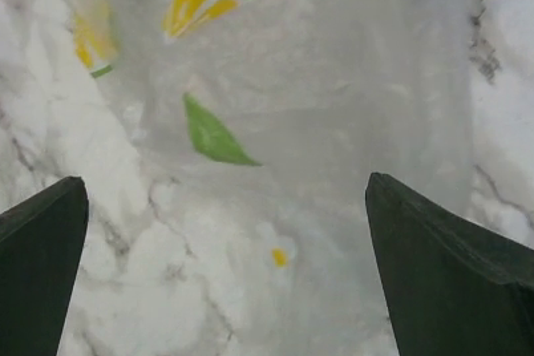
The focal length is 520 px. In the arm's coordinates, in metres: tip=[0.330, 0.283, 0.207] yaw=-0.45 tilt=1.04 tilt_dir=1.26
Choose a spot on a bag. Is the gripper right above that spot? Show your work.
Bag: at (283, 49)
Going straight down, the gripper lands at: (294, 190)
Gap right in the image ≈ 0.001 m
Gap up in the image ≈ 0.068 m
Image right, in the arm's axes = (cos(yaw), sin(yaw)) = (cos(-0.45), sin(-0.45)) = (0.900, -0.435)
Image up, in the arm's axes = (-sin(yaw), cos(yaw)) = (0.435, 0.900)
Move = gap right · image right + gap up · image up = 0.001 · (0.900, -0.435) + 0.068 · (0.435, 0.900) = (0.030, 0.061) m
Goal = tip + move = (0.330, 0.283) + (0.030, 0.061) = (0.360, 0.344) m
Length of the move = √(0.030² + 0.061²) = 0.068 m
Lined up (within 0.02 m)? 0.068 ≥ 0.02, so no
